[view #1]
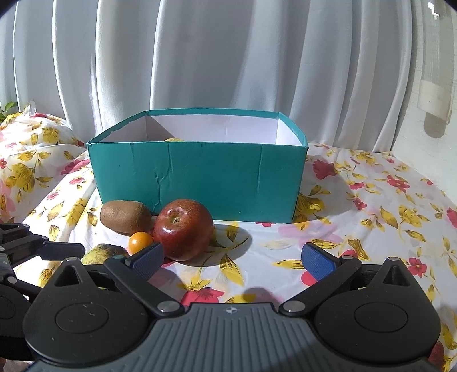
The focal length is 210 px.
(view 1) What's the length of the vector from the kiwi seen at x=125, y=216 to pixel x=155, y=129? The direct distance between the kiwi seen at x=125, y=216 and pixel x=155, y=129 works out to 251 mm.
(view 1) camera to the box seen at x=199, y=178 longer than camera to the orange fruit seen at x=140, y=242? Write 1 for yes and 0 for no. 1
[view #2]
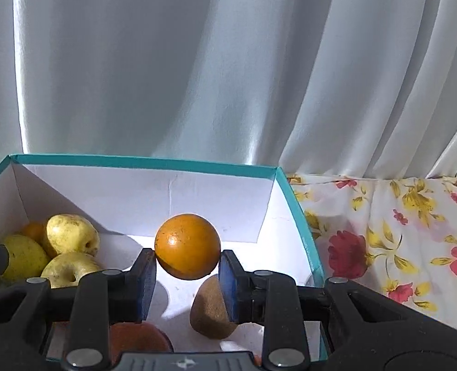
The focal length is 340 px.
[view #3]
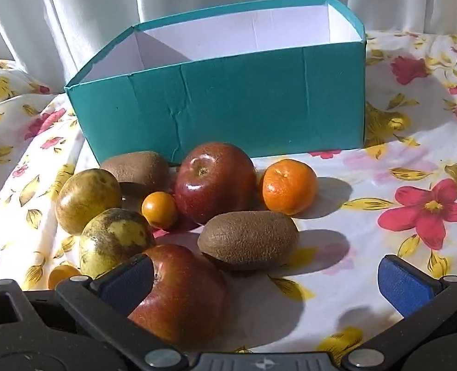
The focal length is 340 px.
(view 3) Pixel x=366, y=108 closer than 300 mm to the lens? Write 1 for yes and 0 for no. 0
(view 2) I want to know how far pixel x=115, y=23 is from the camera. Relative to the camera, pixel x=115, y=23 sits at a depth of 316 mm.
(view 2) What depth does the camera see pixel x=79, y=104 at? The depth at pixel x=79, y=104 is 362 mm.
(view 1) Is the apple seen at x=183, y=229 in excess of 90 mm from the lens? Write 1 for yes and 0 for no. 1
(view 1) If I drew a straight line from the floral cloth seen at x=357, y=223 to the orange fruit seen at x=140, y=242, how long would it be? The orange fruit seen at x=140, y=242 lies at a distance from the floral cloth seen at x=357, y=223 of about 295 mm.
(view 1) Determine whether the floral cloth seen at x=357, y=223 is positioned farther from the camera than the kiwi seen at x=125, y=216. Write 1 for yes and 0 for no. 1
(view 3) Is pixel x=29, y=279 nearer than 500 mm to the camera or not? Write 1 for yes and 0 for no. 1
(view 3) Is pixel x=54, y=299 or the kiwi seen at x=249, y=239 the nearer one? Looking at pixel x=54, y=299 and the kiwi seen at x=249, y=239, the camera sits closer to pixel x=54, y=299.
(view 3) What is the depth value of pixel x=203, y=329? Pixel x=203, y=329 has a depth from the camera of 183 mm.
